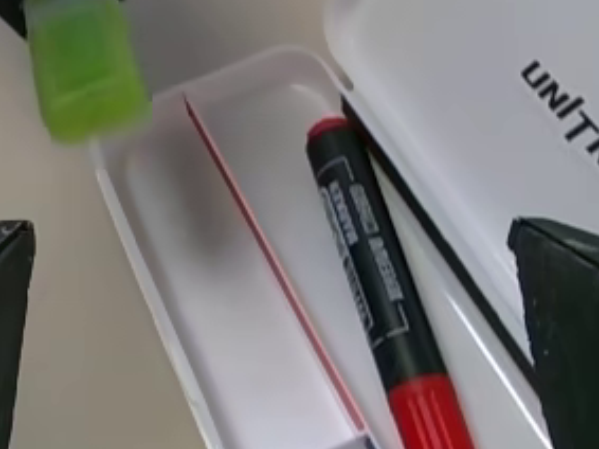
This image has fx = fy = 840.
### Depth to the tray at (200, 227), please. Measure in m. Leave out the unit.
0.262

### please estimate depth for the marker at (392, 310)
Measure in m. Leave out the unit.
0.233

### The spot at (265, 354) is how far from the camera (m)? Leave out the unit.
0.237

